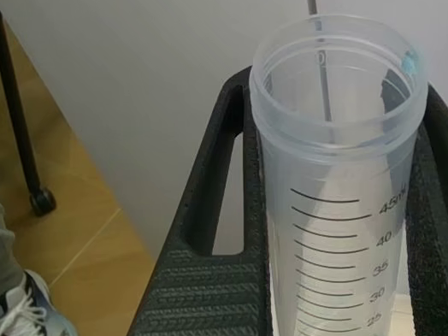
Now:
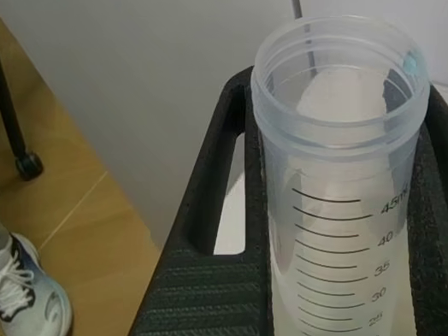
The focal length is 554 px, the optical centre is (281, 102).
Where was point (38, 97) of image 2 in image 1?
[52, 134]
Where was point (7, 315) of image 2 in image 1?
out of view
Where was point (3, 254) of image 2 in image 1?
[18, 291]
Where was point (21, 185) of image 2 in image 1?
[34, 221]
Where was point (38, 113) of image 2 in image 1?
[52, 149]
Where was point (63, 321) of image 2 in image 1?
out of view
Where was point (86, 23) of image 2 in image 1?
[122, 93]
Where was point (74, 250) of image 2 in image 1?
[85, 287]
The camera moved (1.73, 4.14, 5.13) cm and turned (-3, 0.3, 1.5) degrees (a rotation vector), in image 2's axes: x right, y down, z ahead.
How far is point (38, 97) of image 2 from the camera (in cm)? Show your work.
In image 1: (52, 134)
Lens distortion: small
With the camera's turn undone = (52, 134) rotated by (3, -0.3, -1.5) degrees = (50, 111)
Shift in y = 111 - 97 = 14 px
Pixels from centre = 111 - 102 = 9 px
Depth = (focal length × move down - pixels from centre × move ahead) / shift = (554 × 4.14 - 9 × 5.13) / 14 = (2293.56 - 46.17) / 14 = 2247.39 / 14 = 160.5 cm
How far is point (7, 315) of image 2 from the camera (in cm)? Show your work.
In image 1: out of view, so can't triangulate
Depth by eye ≈ 106.5 cm
